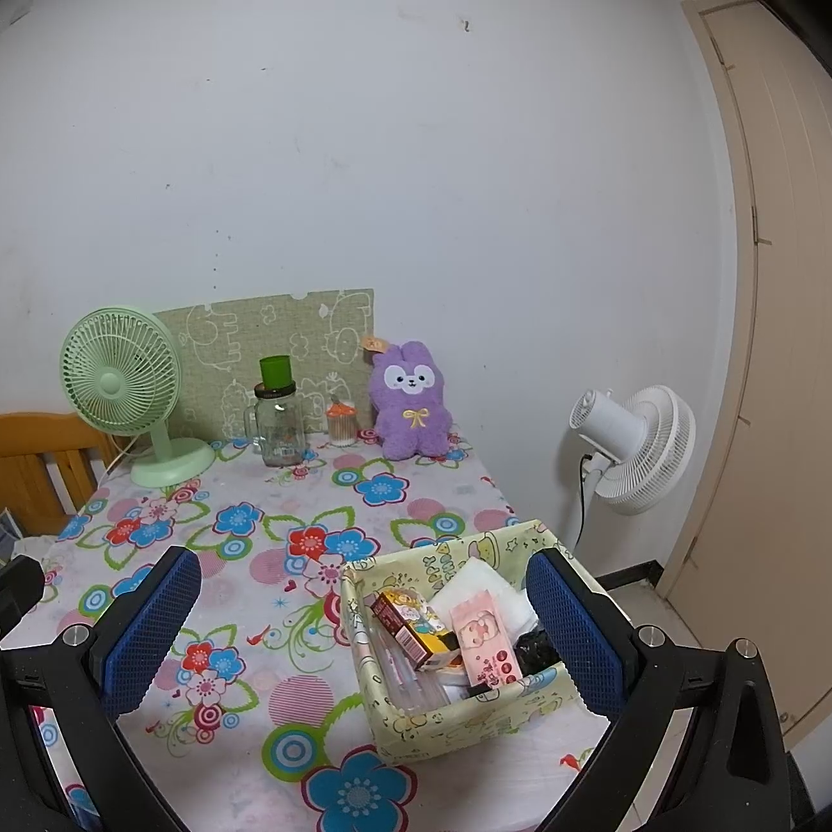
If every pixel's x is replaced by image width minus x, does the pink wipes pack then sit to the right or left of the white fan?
right
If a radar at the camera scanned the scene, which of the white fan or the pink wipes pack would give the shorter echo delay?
the pink wipes pack
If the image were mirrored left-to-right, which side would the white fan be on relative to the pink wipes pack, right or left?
left
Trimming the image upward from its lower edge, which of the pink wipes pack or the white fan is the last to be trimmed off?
the white fan
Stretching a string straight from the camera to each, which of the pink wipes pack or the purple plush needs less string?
the pink wipes pack
